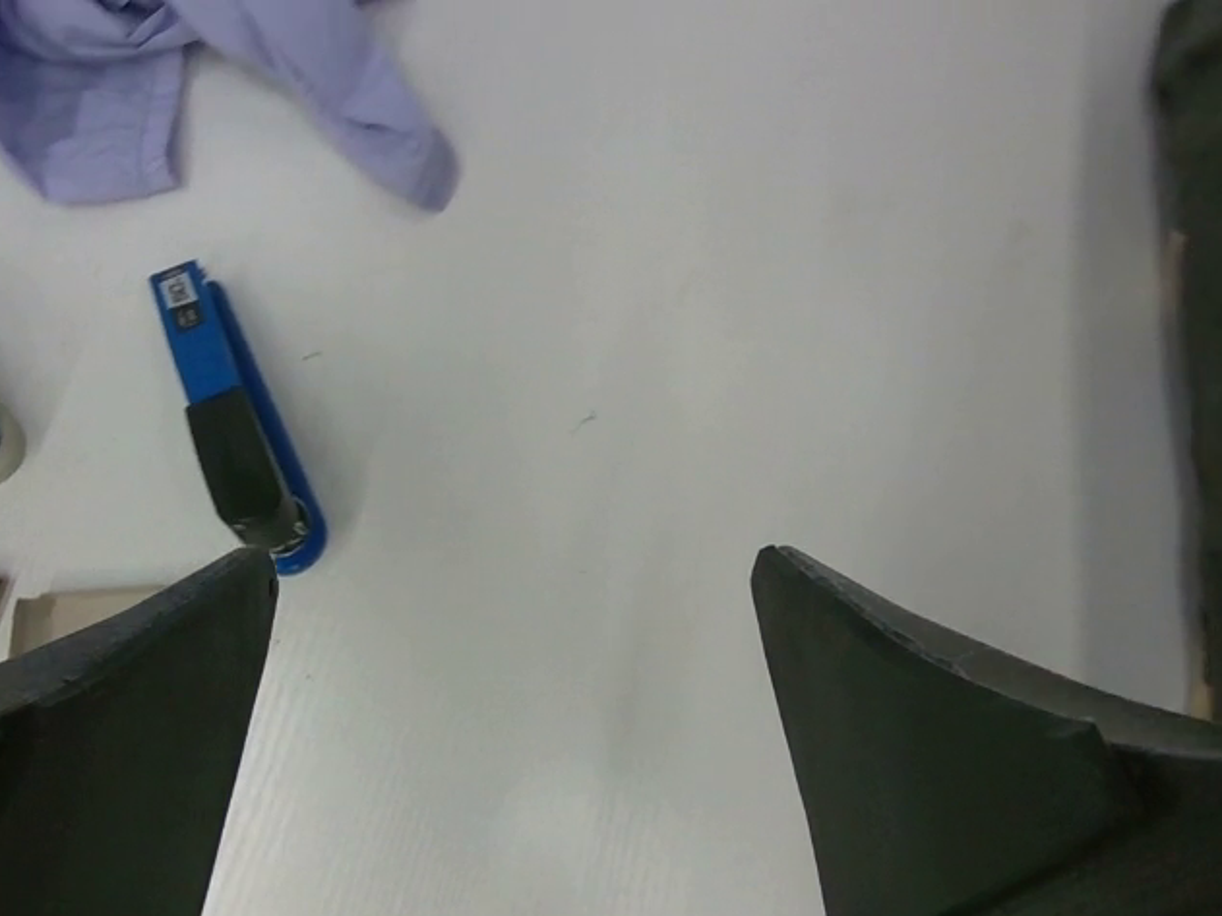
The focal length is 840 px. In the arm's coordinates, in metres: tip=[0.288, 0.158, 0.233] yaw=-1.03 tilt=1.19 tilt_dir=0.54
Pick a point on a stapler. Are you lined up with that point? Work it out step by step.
Stapler: pixel (260, 488)
Going straight down, the gripper lands at: (517, 659)
Gap right in the picture ≈ -0.102 m
Gap up in the picture ≈ 0.062 m
Picture right, in the arm's axes = (cos(yaw), sin(yaw)) = (cos(-1.03), sin(-1.03)) = (0.515, -0.857)
Picture up, in the arm's axes = (-sin(yaw), cos(yaw)) = (0.857, 0.515)
Move = gap right × picture right + gap up × picture up = -0.102 × (0.515, -0.857) + 0.062 × (0.857, 0.515) = (0.001, 0.119) m
Goal = tip + move = (0.288, 0.158) + (0.001, 0.119) = (0.289, 0.277) m
Distance to move = √(0.001² + 0.119²) = 0.119 m
Lined up (within 0.02 m)? 0.119 ≥ 0.02, so no
